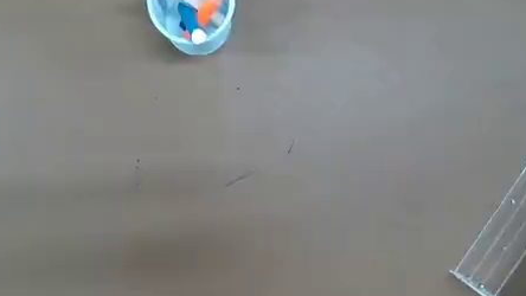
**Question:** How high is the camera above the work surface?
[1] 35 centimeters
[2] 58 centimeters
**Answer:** 2

